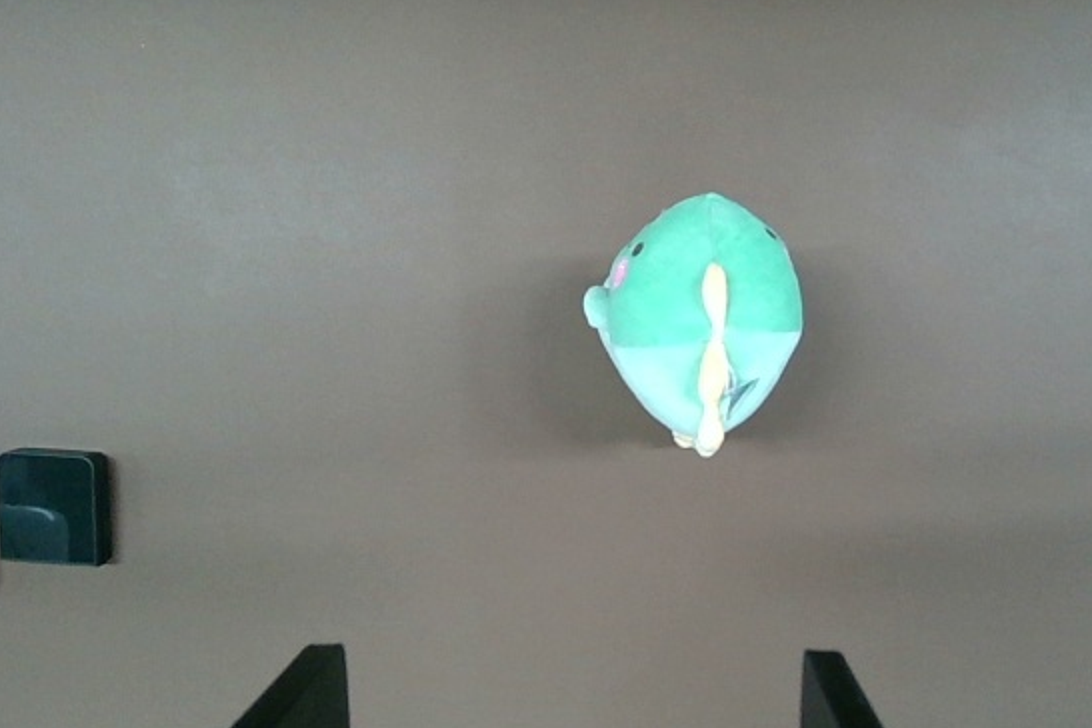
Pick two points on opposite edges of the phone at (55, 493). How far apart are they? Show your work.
Actual span ≈ 8.4 cm
Edges: (55, 451), (55, 563)
Span in pixels = 563 - 451 = 112 px
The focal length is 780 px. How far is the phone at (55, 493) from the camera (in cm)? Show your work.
Depth = focal length × actual span / span in pixels = 780 × 8.4 / 112 = 58.5 cm
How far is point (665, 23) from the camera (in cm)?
52.7
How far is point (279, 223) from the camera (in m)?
0.547
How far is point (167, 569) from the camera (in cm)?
58.0
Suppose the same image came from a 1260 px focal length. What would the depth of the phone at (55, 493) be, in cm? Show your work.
Depth = focal length × actual span / span in pixels = 1260 × 8.4 / 112 = 94.5 cm
